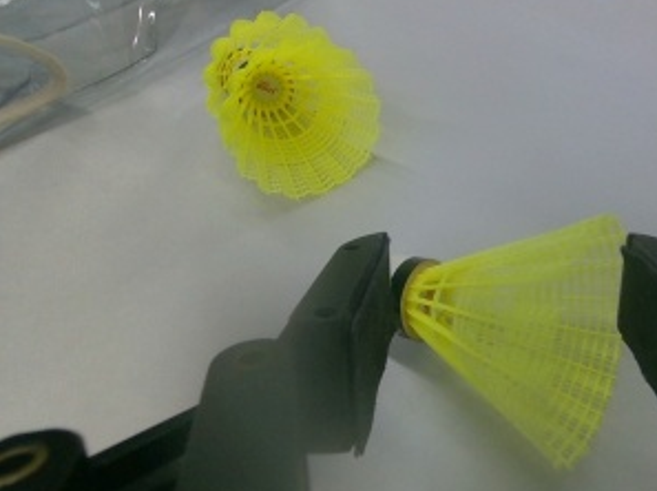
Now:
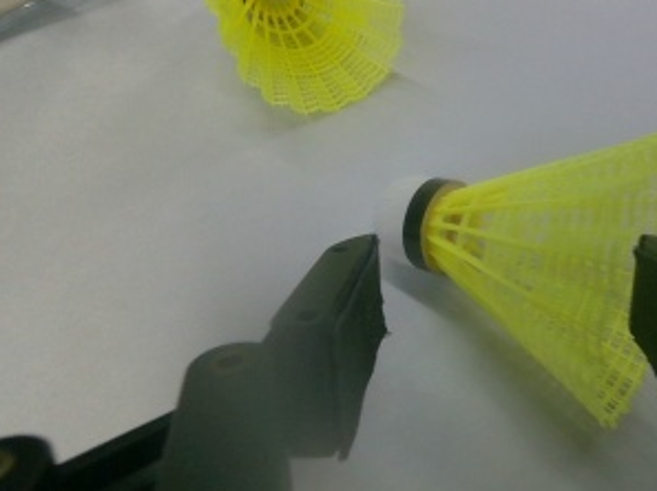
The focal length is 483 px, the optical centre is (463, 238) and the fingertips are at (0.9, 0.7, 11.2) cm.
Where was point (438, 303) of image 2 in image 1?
[418, 366]
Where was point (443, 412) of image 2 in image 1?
[426, 465]
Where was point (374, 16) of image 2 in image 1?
[355, 109]
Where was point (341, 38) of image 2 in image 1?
[327, 128]
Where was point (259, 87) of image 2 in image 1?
[256, 179]
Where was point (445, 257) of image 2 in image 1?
[421, 328]
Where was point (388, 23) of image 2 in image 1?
[367, 115]
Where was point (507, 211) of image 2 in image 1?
[472, 286]
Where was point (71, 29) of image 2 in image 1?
[83, 128]
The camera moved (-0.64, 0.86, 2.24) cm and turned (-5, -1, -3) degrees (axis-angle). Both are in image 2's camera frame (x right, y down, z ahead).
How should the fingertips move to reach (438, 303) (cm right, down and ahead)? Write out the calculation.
Match in image 1: (418, 366)
Lens distortion: small
Without the rotation = (418, 366) rotated by (5, 1, 3) degrees = (422, 319)
Shift in x = 422 - 438 = -16 px
Pixels from centre = 422 - 463 = -41 px
Depth = (focal length × move right - pixels from centre × move ahead) / shift = (483 × (-0.64) - (-41) × 2.24) / (-16) = (-309.12 - (-91.84)) / (-16) = -217.28 / (-16) = 13.6 cm
Right of the camera = (x - centre x) × depth / focal length = (438 - 463) × 13.6 / 483 = -0.7 cm
Down from the camera = (y - centre y) × depth / focal length = (303 - 238) × 13.6 / 483 = 1.8 cm
From the fingertips = (right, down, depth) - fingertips = (-0.7, 1.8, 13.6) - (0.9, 0.7, 11.2) = (-1.6, 1.1, 2.4) cm
Between the fingers? no
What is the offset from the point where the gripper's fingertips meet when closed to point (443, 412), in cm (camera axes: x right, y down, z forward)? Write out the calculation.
Match in image 1: (426, 465)
Lens distortion: small
Without the rotation = (426, 465) rotated by (5, 1, 3) degrees = (425, 413)
Shift in x = 425 - 443 = -18 px
Pixels from centre = 425 - 463 = -38 px
Depth = (focal length × move right - pixels from centre × move ahead) / shift = (483 × (-0.64) - (-38) × 2.24) / (-18) = (-309.12 - (-85.12)) / (-18) = -224 / (-18) = 12.4 cm
Right of the camera = (x - centre x) × depth / focal length = (443 - 463) × 12.4 / 483 = -0.5 cm
Down from the camera = (y - centre y) × depth / focal length = (412 - 238) × 12.4 / 483 = 4.5 cm
From the fingertips = (right, down, depth) - fingertips = (-0.5, 4.5, 12.4) - (0.9, 0.7, 11.2) = (-1.4, 3.8, 1.2) cm
Between the fingers? no
